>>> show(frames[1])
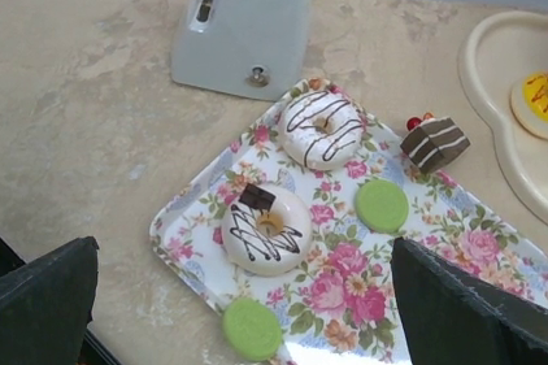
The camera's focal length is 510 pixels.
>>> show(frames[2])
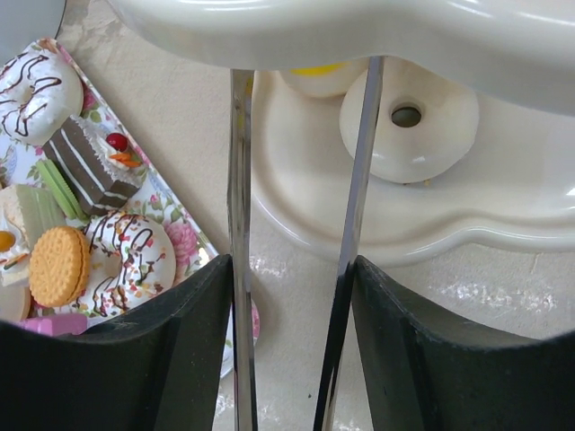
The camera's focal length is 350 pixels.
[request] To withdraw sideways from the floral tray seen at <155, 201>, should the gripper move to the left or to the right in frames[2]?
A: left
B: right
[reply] B: right
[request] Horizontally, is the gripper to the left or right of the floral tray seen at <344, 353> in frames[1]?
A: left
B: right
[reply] A: left
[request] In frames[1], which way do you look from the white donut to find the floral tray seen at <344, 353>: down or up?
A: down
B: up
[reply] A: down
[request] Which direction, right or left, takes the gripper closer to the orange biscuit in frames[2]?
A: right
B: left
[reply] B: left
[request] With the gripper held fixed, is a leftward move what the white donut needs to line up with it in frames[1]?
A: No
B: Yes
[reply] B: Yes
